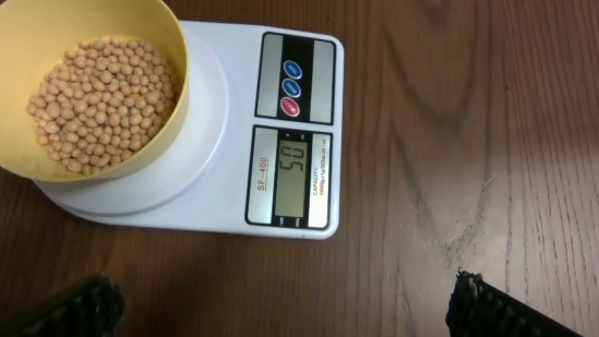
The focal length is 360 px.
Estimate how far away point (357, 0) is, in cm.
29.4
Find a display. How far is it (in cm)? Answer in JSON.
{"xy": [291, 148], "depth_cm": 24.4}
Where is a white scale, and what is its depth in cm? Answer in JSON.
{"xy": [243, 178], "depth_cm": 23.5}
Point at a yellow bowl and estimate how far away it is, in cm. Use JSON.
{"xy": [71, 9], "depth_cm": 21.0}
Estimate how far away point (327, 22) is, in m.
0.289
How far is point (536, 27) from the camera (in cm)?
28.9
